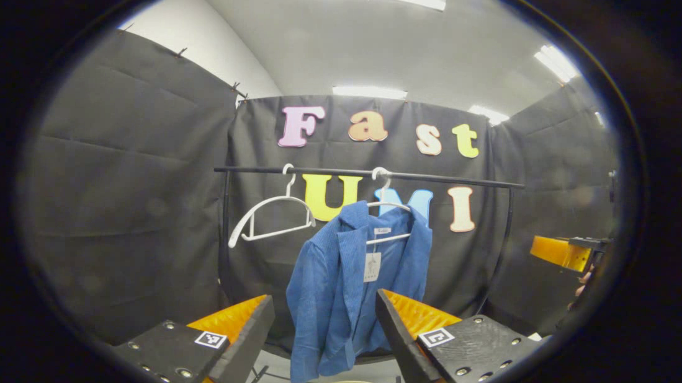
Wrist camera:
Is the point at (367,88) nearer to the camera than the point at (288,261), or the other way round?
Answer:
Of the point at (288,261) and the point at (367,88), the one in front from the camera's view is the point at (288,261).
Is the black rail located at (453,180) nearer to the camera than the blue jacket located at (349,291), or the other way round?
Answer:
Of the blue jacket located at (349,291) and the black rail located at (453,180), the one in front from the camera's view is the blue jacket.
Is the point at (412,89) nearer to the camera than the point at (332,298), or the other way round?
Answer:
Of the point at (332,298) and the point at (412,89), the one in front from the camera's view is the point at (332,298).
Is the point at (416,75) nearer to the camera than the point at (311,167), or the other way round?
Answer:
Of the point at (311,167) and the point at (416,75), the one in front from the camera's view is the point at (311,167).
how far away is the point at (259,129) from the camera in this shot
Answer:
The point at (259,129) sits 4.0 feet from the camera.
